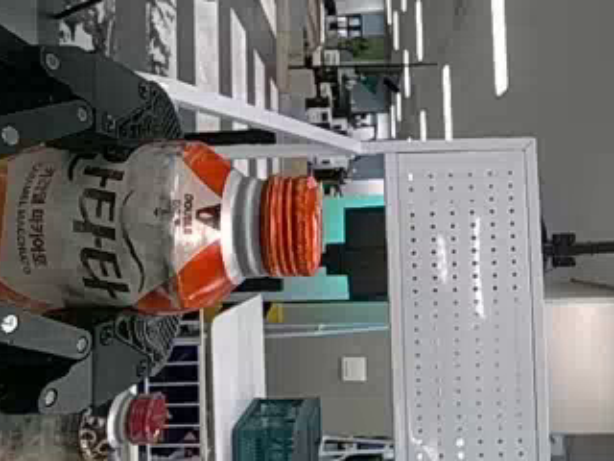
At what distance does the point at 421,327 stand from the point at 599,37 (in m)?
2.77

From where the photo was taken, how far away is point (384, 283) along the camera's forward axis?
1.50 meters

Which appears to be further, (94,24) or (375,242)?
(94,24)

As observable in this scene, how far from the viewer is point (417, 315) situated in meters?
0.52

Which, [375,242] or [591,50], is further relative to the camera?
[591,50]

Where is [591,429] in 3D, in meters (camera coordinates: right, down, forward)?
(1.412, 0.986, 1.967)

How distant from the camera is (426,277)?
515mm

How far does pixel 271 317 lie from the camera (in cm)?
220.4

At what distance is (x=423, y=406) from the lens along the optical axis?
0.51 metres

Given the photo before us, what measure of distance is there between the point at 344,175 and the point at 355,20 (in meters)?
3.99

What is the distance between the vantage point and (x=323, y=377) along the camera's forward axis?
2163 millimetres

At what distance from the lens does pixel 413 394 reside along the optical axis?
1.673 ft

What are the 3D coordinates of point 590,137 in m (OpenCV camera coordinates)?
(1.749, -0.576, 2.453)

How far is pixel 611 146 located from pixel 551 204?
0.69 metres

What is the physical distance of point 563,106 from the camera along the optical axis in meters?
2.75

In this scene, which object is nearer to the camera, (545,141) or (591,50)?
(591,50)

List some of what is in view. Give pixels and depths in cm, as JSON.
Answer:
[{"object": "cap", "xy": [294, 225], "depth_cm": 13.9}]

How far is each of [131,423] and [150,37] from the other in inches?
105.80
